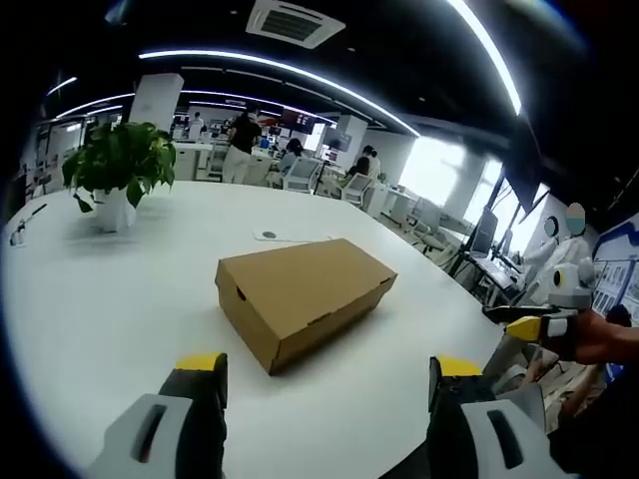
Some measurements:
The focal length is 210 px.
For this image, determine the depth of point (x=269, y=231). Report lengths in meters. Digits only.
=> 0.61
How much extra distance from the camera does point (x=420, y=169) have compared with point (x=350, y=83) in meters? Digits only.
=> 1.24
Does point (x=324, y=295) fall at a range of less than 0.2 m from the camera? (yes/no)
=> no
